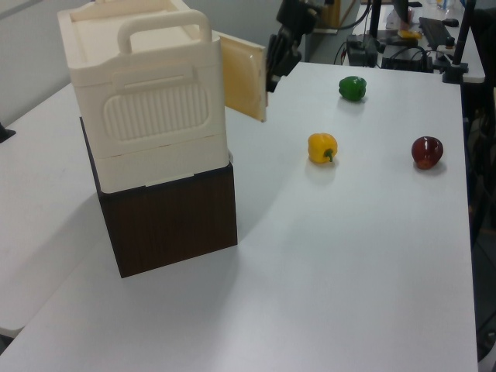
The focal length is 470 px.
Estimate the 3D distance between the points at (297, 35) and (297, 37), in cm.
0.4
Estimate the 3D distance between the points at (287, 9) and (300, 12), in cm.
2.4
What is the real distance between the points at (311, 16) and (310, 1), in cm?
2.7
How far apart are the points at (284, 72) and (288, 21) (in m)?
0.09
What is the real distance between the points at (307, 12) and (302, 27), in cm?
2.9
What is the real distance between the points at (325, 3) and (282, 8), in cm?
7.8
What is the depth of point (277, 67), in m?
0.90
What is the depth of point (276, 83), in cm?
93.4
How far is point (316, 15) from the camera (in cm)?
87.1
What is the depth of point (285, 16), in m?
0.87
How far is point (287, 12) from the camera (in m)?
0.86
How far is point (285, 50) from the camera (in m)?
0.89
